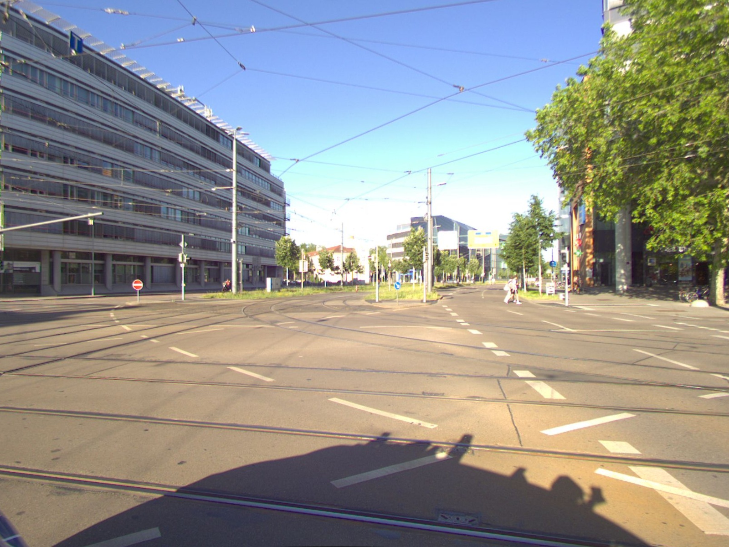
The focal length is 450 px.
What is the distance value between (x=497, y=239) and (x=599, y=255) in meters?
11.4

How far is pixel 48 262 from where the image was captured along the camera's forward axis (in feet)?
136

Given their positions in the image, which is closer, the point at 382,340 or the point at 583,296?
the point at 382,340

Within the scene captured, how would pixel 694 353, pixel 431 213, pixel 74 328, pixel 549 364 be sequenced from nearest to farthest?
1. pixel 549 364
2. pixel 694 353
3. pixel 74 328
4. pixel 431 213

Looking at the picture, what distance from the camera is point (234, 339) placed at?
42.2 ft

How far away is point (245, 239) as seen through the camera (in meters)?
78.2

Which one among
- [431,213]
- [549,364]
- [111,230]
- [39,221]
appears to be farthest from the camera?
[111,230]

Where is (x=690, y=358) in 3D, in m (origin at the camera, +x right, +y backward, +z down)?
(6.92, -10.18, 1.77)

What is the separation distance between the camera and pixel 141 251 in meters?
51.0

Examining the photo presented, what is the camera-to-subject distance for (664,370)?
8.57 meters

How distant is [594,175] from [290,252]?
28668 mm

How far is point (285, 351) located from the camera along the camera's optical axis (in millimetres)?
10532

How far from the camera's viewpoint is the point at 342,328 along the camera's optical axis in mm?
16076

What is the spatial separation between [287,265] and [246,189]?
3488 centimetres

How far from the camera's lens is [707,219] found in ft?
79.0

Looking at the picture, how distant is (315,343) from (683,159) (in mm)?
22000

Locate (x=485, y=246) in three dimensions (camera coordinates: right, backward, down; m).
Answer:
(15.18, -58.83, -3.29)

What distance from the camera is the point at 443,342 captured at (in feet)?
40.4

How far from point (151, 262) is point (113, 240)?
26.2 feet

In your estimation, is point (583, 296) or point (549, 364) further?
point (583, 296)

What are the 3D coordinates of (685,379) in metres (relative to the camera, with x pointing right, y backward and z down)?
(5.21, -7.79, 1.68)

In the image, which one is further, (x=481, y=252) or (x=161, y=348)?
(x=481, y=252)

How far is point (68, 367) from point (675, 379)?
10.9m
